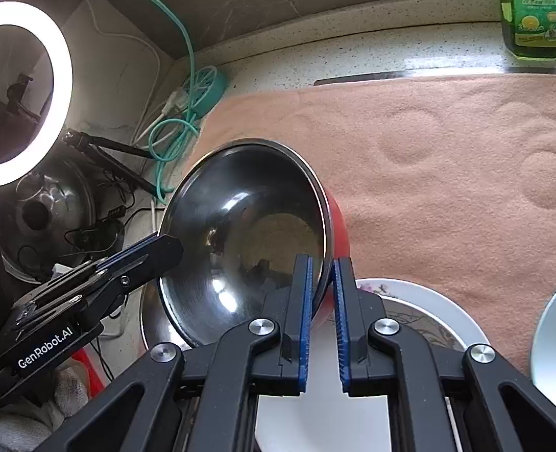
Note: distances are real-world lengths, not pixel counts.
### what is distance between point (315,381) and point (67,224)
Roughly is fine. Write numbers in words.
sixty-four centimetres

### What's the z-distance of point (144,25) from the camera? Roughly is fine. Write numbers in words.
fifty-three centimetres

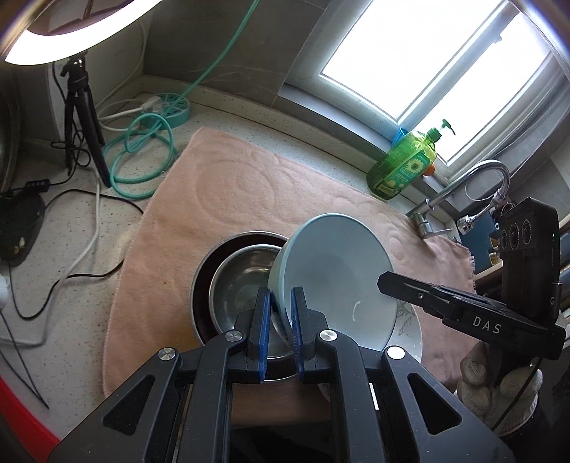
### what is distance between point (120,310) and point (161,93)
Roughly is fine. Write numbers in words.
fifty centimetres

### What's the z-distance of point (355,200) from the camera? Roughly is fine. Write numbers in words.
forty-three centimetres

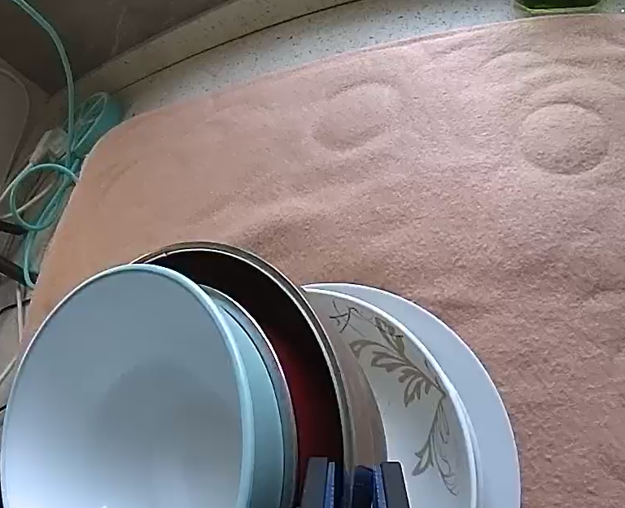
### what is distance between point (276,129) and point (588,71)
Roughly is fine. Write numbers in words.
twenty-three centimetres

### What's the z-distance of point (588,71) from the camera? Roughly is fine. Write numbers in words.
twenty-seven centimetres

